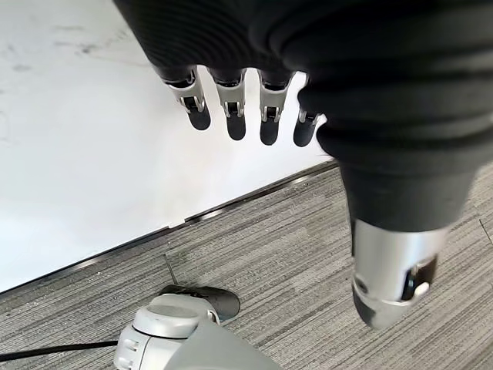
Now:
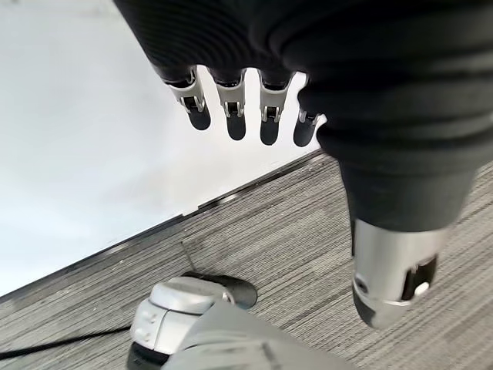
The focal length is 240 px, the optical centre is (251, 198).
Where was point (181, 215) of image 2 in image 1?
[167, 227]
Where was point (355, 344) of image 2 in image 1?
[329, 359]
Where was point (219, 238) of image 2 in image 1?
[204, 252]
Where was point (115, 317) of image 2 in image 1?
[87, 332]
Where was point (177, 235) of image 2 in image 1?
[160, 247]
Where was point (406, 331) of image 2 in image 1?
[376, 346]
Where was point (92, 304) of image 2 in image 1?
[64, 318]
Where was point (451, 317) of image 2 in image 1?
[417, 333]
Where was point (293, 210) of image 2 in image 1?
[277, 227]
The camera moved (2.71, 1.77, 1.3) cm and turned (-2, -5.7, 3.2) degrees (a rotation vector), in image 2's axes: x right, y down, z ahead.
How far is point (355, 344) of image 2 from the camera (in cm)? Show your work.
Same point in image 1: (329, 359)
Lens distortion: small
Without the rotation = (329, 359) rotated by (2, 5.7, -3.2) degrees = (363, 348)
Shift in x = 363 - 355 = 8 px, too small to triangulate
Depth by eye ≈ 54.6 cm
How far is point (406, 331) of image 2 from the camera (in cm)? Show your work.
Same point in image 1: (376, 346)
Lens distortion: small
Without the rotation = (376, 346) rotated by (2, 5.7, -3.2) degrees = (413, 335)
Shift in x = 413 - 406 = 7 px, too small to triangulate
Depth by eye ≈ 55.7 cm
